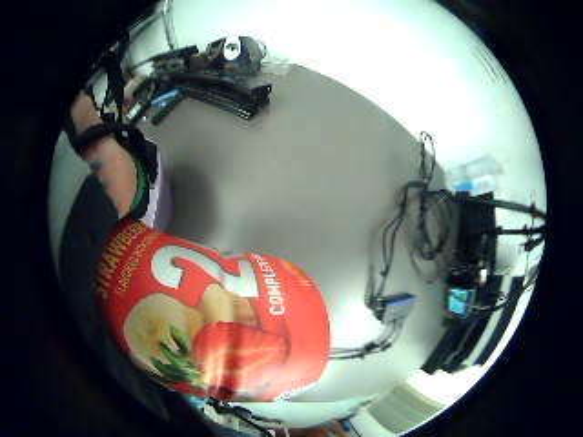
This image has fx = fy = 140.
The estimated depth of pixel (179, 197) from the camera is seventeen centimetres.
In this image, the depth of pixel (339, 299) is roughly nineteen centimetres.
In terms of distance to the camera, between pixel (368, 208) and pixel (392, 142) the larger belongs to pixel (392, 142).
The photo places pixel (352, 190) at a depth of twenty-two centimetres.
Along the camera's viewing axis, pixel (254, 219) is nineteen centimetres out.
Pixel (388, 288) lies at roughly twenty centimetres from the camera.
